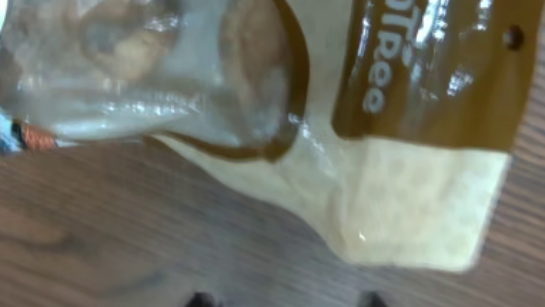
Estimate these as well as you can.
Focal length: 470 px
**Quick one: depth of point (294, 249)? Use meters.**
0.173 m.

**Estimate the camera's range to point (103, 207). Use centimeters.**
18.1 cm.

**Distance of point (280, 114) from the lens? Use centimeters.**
13.6 cm.

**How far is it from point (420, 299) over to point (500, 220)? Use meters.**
0.041 m.

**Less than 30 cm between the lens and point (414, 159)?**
Yes.

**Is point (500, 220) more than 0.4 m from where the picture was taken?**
No.

